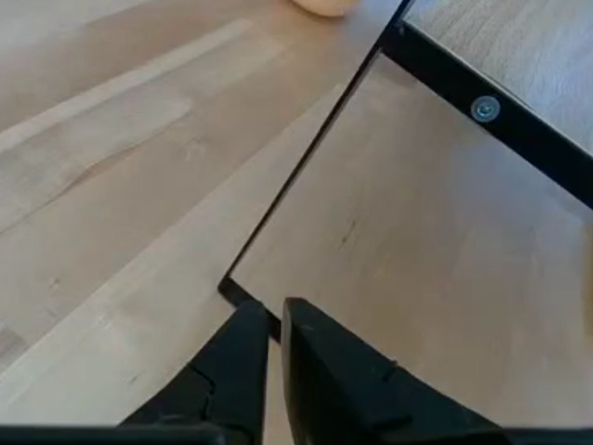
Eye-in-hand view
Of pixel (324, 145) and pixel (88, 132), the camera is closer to pixel (88, 132).
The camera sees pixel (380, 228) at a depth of 13.2 inches.
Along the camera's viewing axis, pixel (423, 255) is 13.3 inches out.
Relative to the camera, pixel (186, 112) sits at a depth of 12.5 inches.
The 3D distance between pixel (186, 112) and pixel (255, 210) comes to 3.1 inches.
